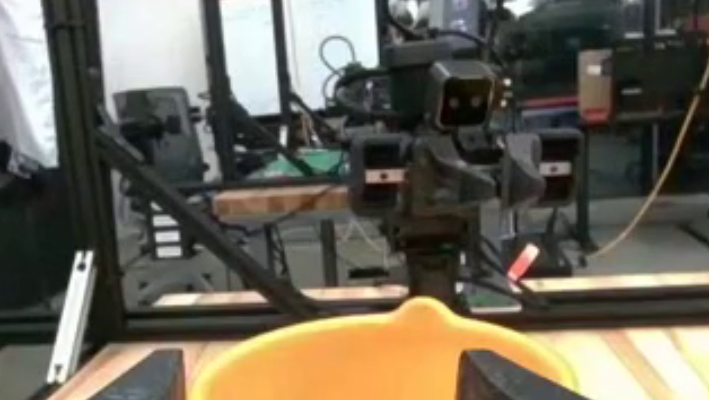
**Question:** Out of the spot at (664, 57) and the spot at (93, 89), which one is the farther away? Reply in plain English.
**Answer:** Between the spot at (664, 57) and the spot at (93, 89), the greater distance from the camera belongs to the spot at (664, 57).

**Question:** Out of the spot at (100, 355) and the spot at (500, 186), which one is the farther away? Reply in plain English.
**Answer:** Between the spot at (100, 355) and the spot at (500, 186), the greater distance from the camera belongs to the spot at (100, 355).

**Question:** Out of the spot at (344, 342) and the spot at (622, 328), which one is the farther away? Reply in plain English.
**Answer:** Between the spot at (344, 342) and the spot at (622, 328), the greater distance from the camera belongs to the spot at (622, 328).

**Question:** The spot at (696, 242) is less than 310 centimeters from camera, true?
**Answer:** no

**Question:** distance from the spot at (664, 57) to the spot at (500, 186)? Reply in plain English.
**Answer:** The real-world distance between the spot at (664, 57) and the spot at (500, 186) is approximately 379.3 centimeters.

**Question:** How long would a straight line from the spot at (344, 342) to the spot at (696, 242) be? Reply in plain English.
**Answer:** Measured point to point, the spot at (344, 342) and the spot at (696, 242) are 396.0 centimeters apart.

